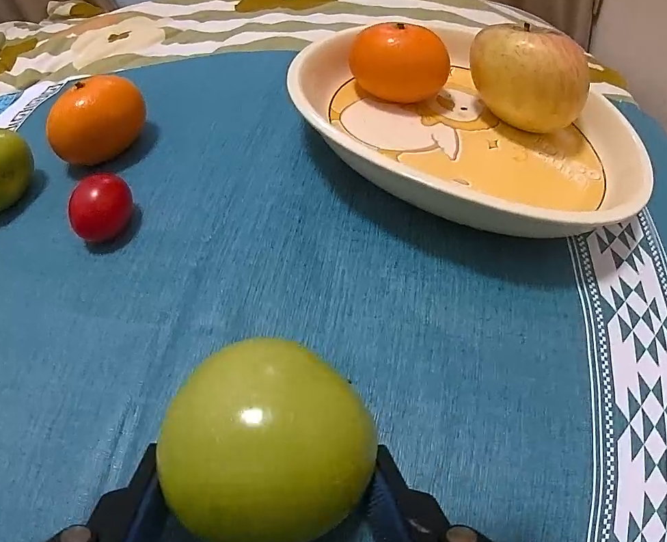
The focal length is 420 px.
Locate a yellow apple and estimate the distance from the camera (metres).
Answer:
(529,76), 0.181 metres

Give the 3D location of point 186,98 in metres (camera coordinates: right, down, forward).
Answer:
(-0.094, -0.122, 0.259)

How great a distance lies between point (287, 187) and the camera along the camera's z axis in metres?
0.194

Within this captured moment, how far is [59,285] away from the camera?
0.163 metres

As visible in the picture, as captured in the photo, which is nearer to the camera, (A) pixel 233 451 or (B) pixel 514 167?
(A) pixel 233 451

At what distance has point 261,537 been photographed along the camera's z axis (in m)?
0.074

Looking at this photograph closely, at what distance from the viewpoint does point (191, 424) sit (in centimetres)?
7.9

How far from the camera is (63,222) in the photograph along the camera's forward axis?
0.189m

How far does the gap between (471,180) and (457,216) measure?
0.143ft

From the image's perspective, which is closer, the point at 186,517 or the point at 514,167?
the point at 186,517

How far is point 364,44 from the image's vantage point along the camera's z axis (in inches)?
8.30

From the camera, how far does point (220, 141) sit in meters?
0.221

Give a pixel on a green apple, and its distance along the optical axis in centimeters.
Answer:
(265, 443), 7.5 centimeters

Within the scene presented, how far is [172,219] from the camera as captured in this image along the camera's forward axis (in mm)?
184

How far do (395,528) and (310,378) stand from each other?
0.038 metres

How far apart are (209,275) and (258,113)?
123 mm

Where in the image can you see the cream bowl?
[626, 202]

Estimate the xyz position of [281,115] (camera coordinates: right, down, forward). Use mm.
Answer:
(-27, -92, 235)

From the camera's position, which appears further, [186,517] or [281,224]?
[281,224]

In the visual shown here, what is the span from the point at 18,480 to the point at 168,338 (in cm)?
8.2
